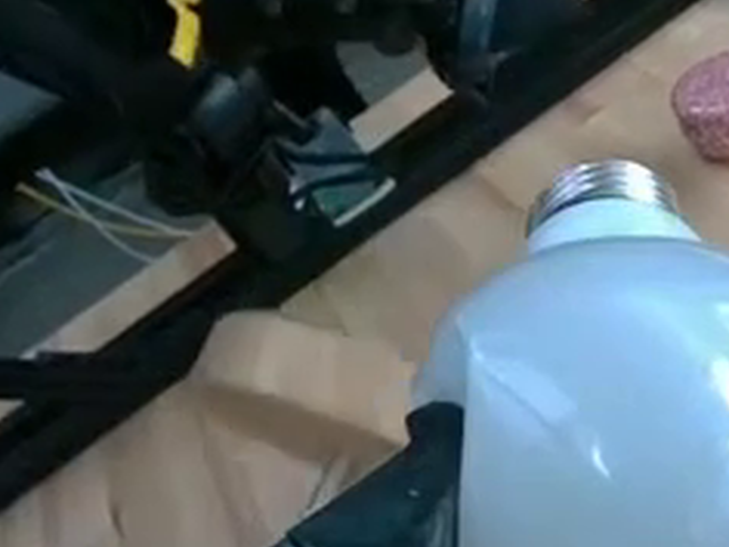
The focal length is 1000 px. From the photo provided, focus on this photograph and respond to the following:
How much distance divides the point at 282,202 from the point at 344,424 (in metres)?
0.181

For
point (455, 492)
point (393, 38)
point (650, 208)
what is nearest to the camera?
point (455, 492)

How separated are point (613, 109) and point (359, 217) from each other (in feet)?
0.614

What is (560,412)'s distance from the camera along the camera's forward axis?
94 millimetres

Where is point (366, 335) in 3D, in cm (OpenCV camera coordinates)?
(0.4, 3.8, 62.6)

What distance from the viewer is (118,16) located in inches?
21.21

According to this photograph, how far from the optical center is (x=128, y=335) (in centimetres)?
75.7

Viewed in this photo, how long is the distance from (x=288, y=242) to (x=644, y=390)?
0.615 metres

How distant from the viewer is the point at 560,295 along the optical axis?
0.103 meters

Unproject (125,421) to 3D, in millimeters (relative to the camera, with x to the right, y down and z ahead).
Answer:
(-151, 98, 711)

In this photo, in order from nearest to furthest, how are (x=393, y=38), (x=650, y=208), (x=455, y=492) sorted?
(x=455, y=492)
(x=650, y=208)
(x=393, y=38)

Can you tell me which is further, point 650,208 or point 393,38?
point 393,38

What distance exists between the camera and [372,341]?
2.017 ft

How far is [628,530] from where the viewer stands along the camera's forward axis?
88mm

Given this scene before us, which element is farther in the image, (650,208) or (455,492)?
(650,208)

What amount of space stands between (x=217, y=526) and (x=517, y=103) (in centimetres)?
34.5

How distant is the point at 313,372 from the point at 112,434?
0.164m

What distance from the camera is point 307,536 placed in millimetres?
78

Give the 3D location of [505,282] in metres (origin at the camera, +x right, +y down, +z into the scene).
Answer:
(0.016, 0.001, 0.110)

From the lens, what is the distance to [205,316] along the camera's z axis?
725 millimetres

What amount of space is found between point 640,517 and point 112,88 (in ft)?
1.718

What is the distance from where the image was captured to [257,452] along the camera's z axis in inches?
23.59
